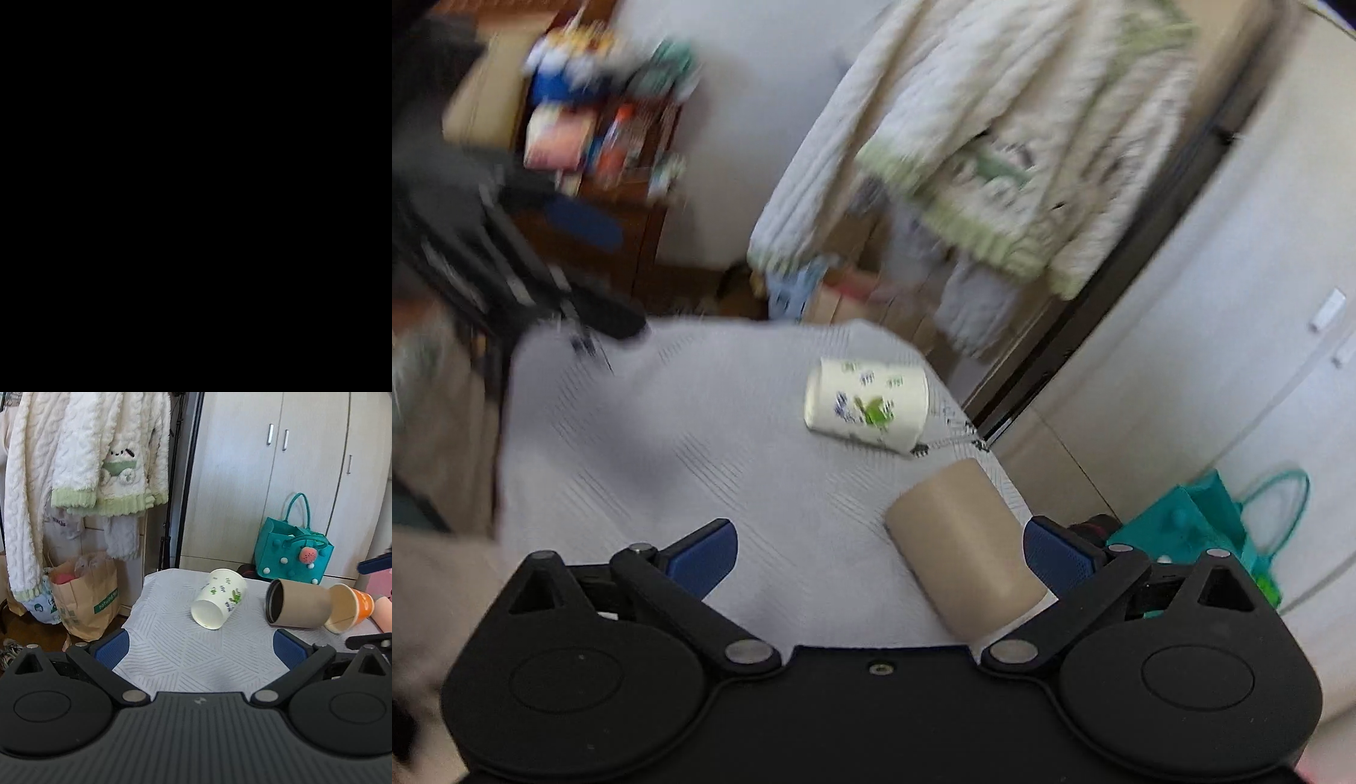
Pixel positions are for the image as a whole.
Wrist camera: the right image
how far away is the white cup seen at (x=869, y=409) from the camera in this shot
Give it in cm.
From the lens, the white cup seen at (x=869, y=409) is about 31.7cm away.

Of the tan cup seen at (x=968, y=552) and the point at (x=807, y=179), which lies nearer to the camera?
Comparing how far the tan cup seen at (x=968, y=552) and the point at (x=807, y=179) are from the camera, the nearer is the tan cup seen at (x=968, y=552).

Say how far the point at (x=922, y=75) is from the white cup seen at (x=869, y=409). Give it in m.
Going straight from the point at (x=922, y=75) to the white cup seen at (x=869, y=409) covers 0.508m.

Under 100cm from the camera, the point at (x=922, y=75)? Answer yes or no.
yes

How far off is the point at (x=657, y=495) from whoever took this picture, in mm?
Looking through the camera, the point at (x=657, y=495) is about 245mm away.

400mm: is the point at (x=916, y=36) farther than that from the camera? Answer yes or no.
yes

